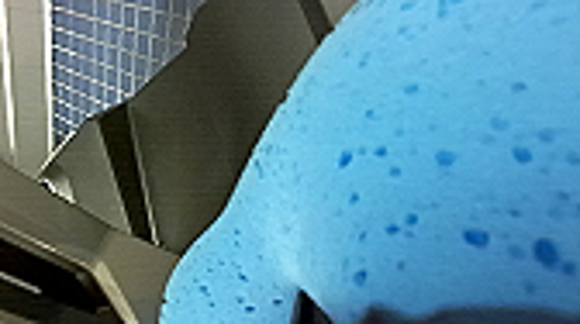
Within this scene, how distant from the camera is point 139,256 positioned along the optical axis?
0.213 meters

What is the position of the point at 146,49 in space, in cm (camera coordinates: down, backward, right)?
(-25.6, -66.8, -30.0)

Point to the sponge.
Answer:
(416, 174)

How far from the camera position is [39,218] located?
0.184 meters

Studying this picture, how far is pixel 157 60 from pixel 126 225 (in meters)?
0.421

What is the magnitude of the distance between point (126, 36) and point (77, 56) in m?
0.204

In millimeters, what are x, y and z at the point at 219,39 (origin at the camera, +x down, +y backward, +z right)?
(-115, -276, -57)

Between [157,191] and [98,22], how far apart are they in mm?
575

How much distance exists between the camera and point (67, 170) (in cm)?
43.8

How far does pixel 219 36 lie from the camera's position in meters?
0.276

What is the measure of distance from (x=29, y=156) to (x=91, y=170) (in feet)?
2.440

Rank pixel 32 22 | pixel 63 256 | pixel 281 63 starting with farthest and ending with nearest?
pixel 32 22 > pixel 281 63 > pixel 63 256

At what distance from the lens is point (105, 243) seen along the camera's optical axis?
0.667 feet

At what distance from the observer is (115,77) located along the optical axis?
0.735 m

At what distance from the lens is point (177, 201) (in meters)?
0.371

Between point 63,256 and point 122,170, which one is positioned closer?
point 63,256

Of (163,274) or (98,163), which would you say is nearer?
(163,274)

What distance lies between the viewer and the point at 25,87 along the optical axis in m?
0.852
